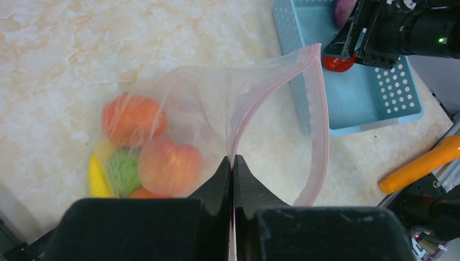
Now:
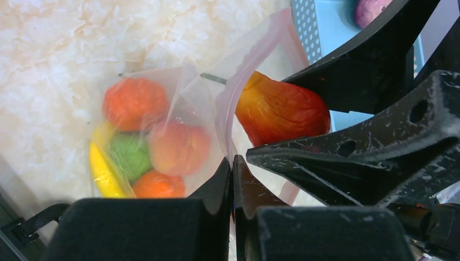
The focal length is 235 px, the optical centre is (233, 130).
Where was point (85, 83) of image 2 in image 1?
[82, 106]
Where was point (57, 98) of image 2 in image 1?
[55, 123]
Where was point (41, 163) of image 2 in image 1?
[42, 188]
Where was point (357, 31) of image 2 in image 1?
[338, 30]
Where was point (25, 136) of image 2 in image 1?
[25, 162]
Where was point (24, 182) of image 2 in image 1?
[26, 208]
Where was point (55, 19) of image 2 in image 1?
[49, 49]
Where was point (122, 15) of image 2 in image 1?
[112, 40]
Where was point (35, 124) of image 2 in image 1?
[35, 150]
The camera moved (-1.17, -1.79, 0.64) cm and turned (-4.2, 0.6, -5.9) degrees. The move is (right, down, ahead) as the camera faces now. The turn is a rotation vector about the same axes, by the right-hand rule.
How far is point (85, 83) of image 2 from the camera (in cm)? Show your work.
Match in image 1: (82, 106)
Lens distortion: small
Without the rotation = (82, 106) rotated by (4.2, -0.6, 5.9) degrees = (81, 72)
Shift in y = 72 - 83 = -11 px
Pixels from centre = 72 - 130 = -58 px
Depth = (focal length · move down - pixels from centre · move ahead) / shift = (235 · (-1.79) - (-58) · 0.64) / (-11) = (-420.65 - (-37.12)) / (-11) = -383.53 / (-11) = 34.9 cm
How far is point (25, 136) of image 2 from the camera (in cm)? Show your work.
Match in image 1: (25, 162)
Lens distortion: small
Without the rotation = (25, 162) rotated by (4.2, -0.6, 5.9) degrees = (20, 123)
Shift in y = 123 - 136 = -13 px
Pixels from centre = 123 - 130 = -7 px
Depth = (focal length · move down - pixels from centre · move ahead) / shift = (235 · (-1.79) - (-7) · 0.64) / (-13) = (-420.65 - (-4.48)) / (-13) = -416.17 / (-13) = 32.0 cm
